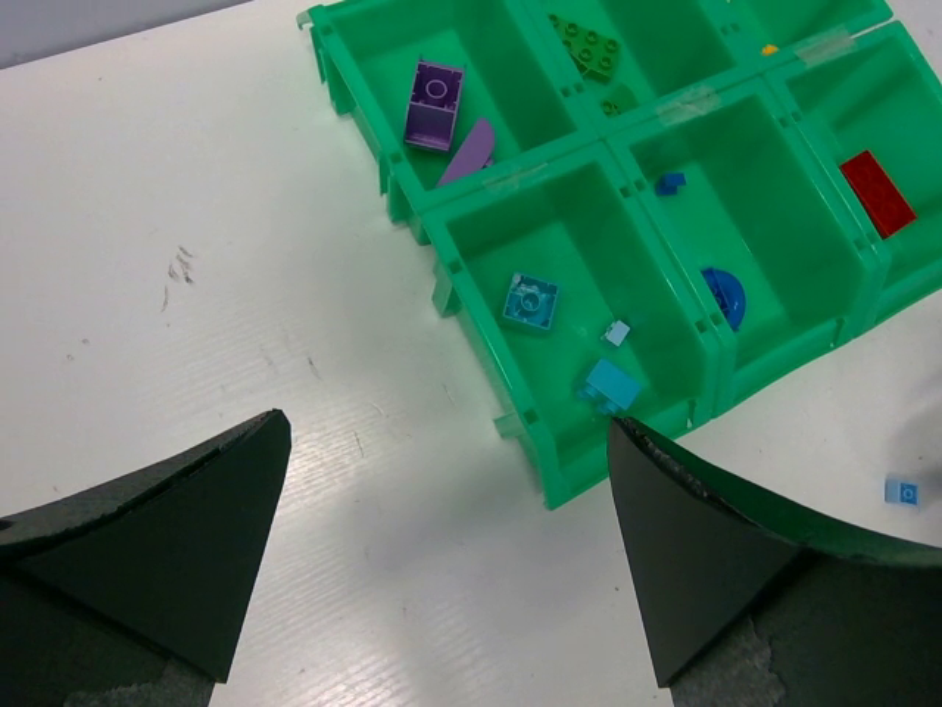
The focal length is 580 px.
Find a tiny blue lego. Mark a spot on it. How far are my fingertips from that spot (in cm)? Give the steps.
Where the fingertips would meet: pixel (446, 425), depth ≈ 14.9 cm
Tiny blue lego: pixel (610, 386), depth ≈ 35.5 cm
Ahead = object depth - fingertip depth = 35.5 - 14.9 = 20.6 cm
Right of the fingertips ≈ 9.3 cm
Down from the fingertips ≈ 0.0 cm
Distance = √(ahead² + right² + down²) = √(20.6² + 9.3² + 0.0²) = 22.6 cm
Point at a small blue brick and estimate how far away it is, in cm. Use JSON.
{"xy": [901, 492], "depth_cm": 39.5}
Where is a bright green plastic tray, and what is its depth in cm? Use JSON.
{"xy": [760, 131], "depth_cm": 37.0}
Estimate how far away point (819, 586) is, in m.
0.061
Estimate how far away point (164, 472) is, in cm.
10.0
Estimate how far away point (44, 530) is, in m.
0.073
